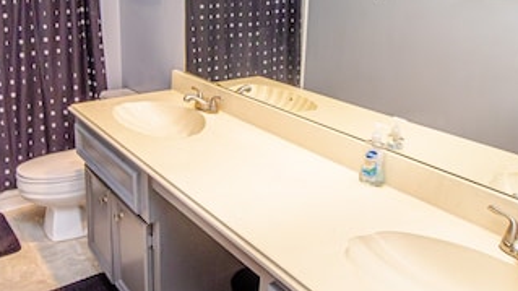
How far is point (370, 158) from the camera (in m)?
1.341
